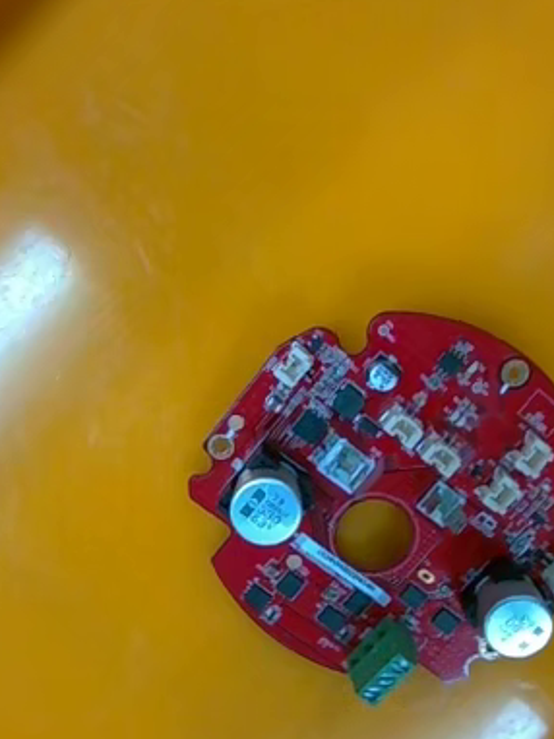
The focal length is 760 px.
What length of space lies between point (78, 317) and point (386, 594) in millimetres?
99

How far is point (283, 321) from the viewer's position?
0.598ft

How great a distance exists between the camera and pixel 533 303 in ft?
0.608

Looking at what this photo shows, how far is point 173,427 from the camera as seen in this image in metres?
0.182

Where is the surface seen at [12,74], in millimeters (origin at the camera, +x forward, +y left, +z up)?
(176, 59, 65)

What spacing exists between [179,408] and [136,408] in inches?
0.40

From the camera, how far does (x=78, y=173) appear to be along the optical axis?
17.8cm

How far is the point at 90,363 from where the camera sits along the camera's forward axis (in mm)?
180

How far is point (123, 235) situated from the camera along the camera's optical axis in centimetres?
17.9

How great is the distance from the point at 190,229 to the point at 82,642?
10.4 cm

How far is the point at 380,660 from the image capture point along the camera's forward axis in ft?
0.565

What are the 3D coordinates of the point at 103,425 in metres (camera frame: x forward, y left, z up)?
(0.181, 0.041, -0.014)

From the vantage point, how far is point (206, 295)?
181mm

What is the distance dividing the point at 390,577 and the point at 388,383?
5.0cm

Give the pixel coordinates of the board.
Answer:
[394,493]
